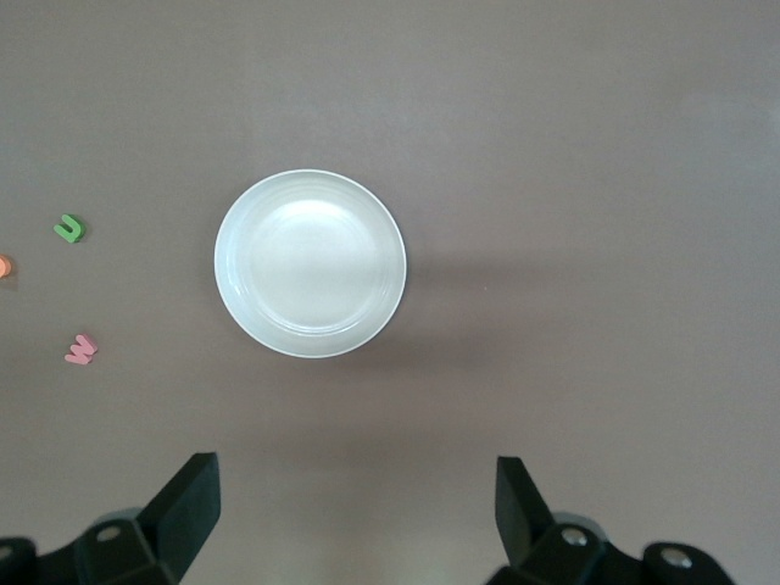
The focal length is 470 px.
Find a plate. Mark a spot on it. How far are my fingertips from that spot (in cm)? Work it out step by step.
Where the fingertips would meet: pixel (362, 466), depth: about 16.4 cm
Plate: pixel (310, 256), depth: about 51.0 cm
Ahead = object depth - fingertip depth = 51.0 - 16.4 = 34.6 cm
Right of the fingertips: about -7.9 cm
Down from the fingertips: about -10.1 cm
Distance = sqrt(ahead^2 + right^2 + down^2) = sqrt(34.6^2 + (-7.9)^2 + (-10.1)^2) = 36.9 cm
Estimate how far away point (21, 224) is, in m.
0.498
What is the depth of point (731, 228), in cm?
51.5
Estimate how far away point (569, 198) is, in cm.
50.5
